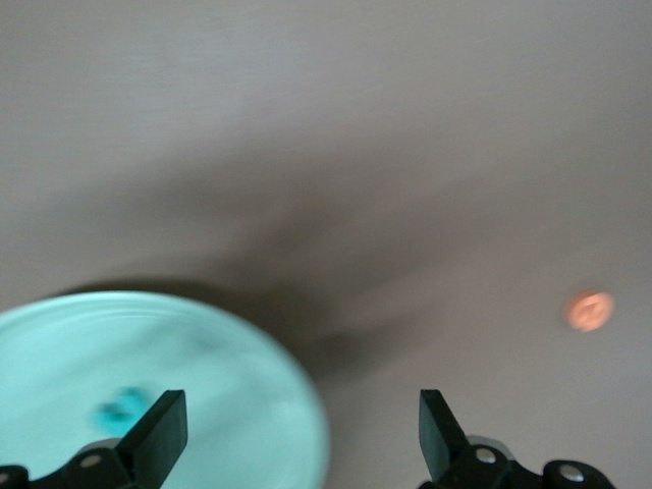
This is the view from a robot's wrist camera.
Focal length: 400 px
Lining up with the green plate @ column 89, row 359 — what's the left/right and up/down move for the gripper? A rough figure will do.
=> I'd say 11 centimeters to the left and 1 centimeter up.
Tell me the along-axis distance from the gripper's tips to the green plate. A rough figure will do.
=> Around 3 centimeters to go.
